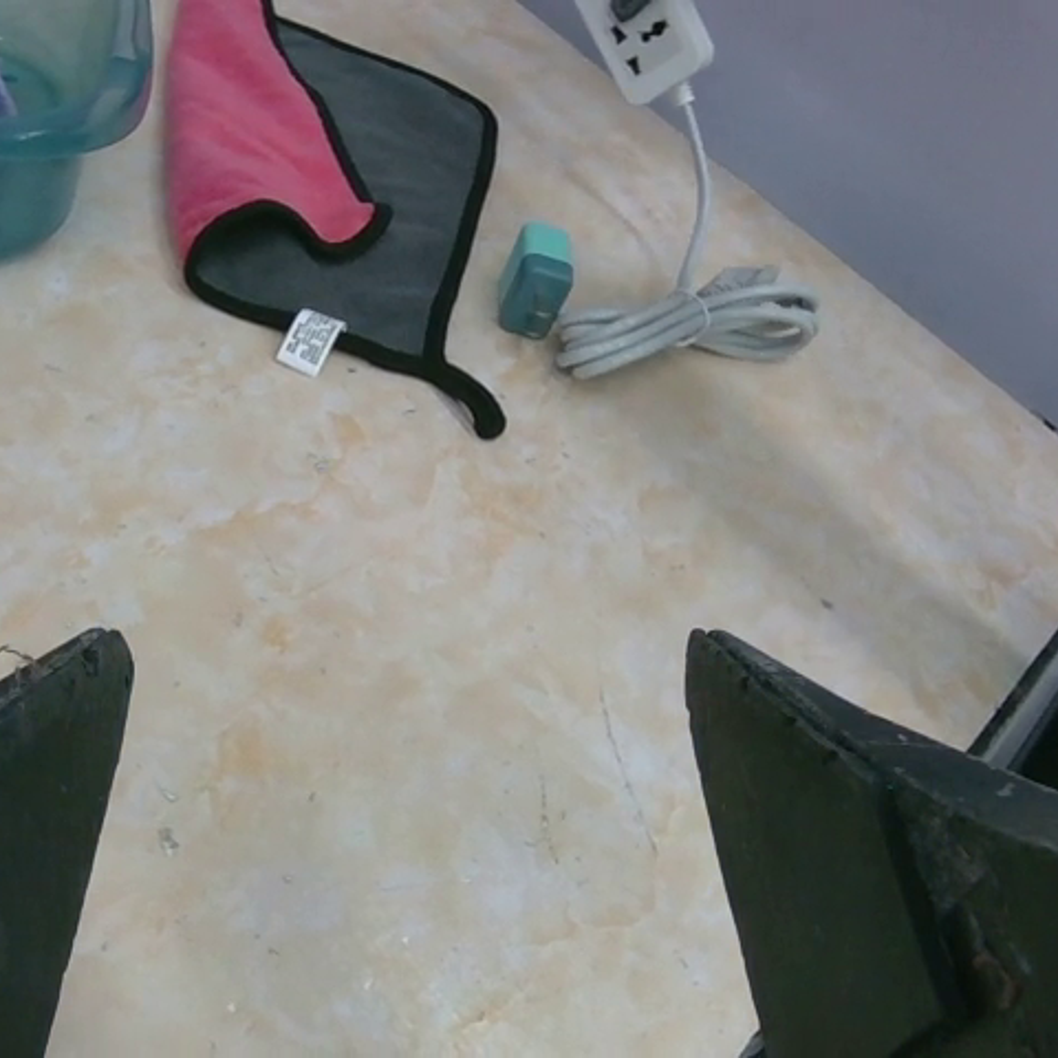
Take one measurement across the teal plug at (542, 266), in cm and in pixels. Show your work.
Physical size ≈ 5.6 cm
Edges: (515, 331), (558, 230)
Size in pixels = sqrt((558 - 515)^2 + (331 - 230)^2) = 110 px
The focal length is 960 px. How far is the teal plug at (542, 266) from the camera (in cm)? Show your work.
Distance = focal length * physical size / size in pixels = 960 * 5.6 / 110 = 48.9 cm
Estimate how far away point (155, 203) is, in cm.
48.0
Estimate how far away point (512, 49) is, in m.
0.71
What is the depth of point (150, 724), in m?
0.32
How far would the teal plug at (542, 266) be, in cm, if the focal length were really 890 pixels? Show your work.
Distance = focal length * physical size / size in pixels = 890 * 5.6 / 110 = 45.3 cm
